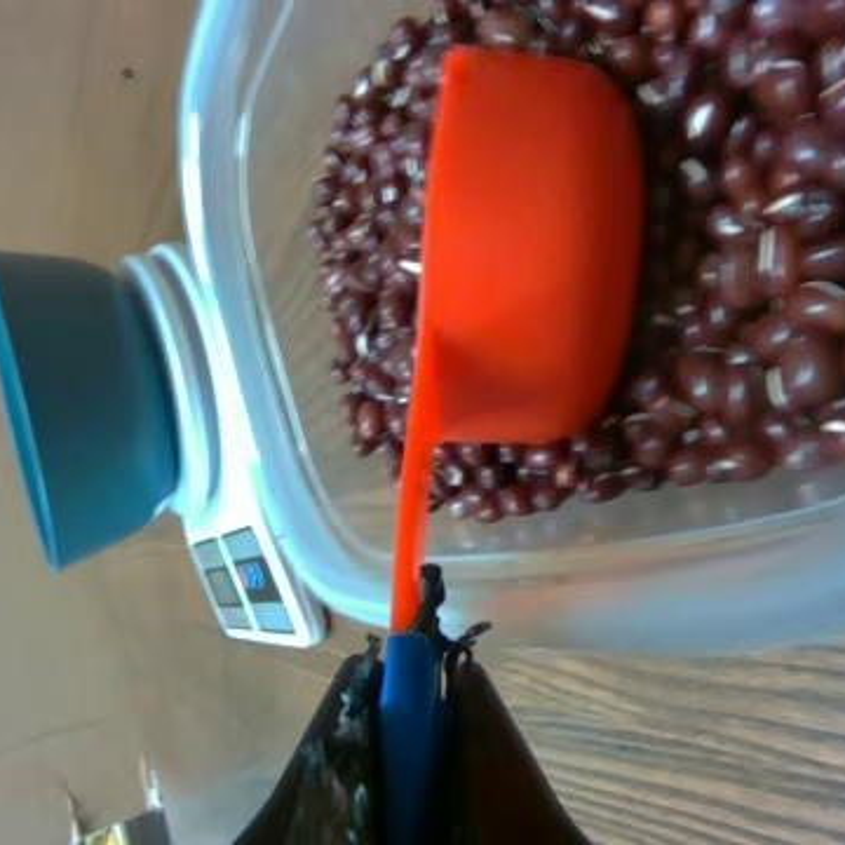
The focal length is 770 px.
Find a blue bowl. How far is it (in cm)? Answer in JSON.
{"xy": [80, 372], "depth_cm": 33.3}
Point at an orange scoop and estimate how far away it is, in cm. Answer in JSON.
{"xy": [533, 163], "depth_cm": 10.0}
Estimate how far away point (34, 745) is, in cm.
104.1
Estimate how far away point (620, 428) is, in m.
0.118
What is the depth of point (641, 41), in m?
0.109
